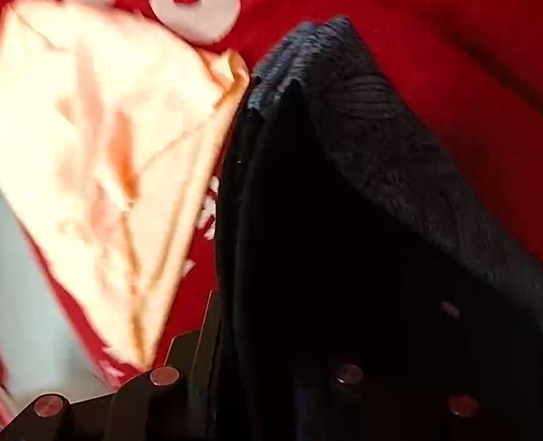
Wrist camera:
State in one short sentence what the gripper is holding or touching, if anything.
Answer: The gripper appears to be up against dark fabric, but it's too dark to tell whether it is holding it.
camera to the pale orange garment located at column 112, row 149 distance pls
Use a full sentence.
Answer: The camera is separated from the pale orange garment located at column 112, row 149 by 32.6 centimeters.
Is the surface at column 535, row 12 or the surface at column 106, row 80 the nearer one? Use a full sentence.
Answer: Of the surface at column 535, row 12 and the surface at column 106, row 80, the lower depth value goes to the surface at column 535, row 12.
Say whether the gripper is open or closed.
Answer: Can't tell clearly
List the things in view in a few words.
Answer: Dark fabric, pale orange cloth, red patterned fabric, dark gripper parts
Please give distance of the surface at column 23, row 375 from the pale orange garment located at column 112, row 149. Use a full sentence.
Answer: Taking depth into account, the surface at column 23, row 375 and the pale orange garment located at column 112, row 149 are 228.2 centimeters apart.
